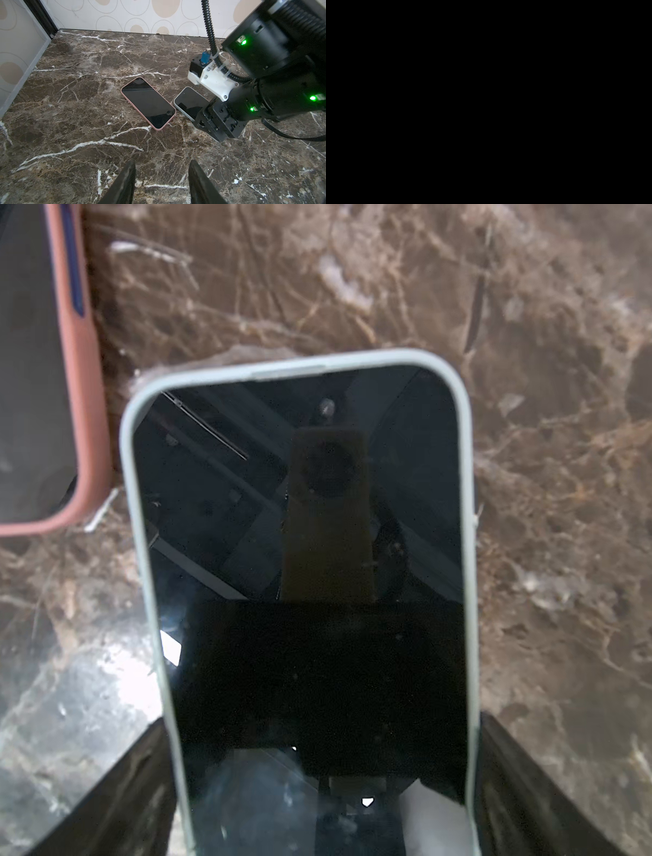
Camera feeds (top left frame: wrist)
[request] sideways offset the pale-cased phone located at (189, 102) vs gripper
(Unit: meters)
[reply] Roughly 0.080 m to the right.
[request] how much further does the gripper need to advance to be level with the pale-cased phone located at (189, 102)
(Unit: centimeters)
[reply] 21.6 cm in the pointing direction.
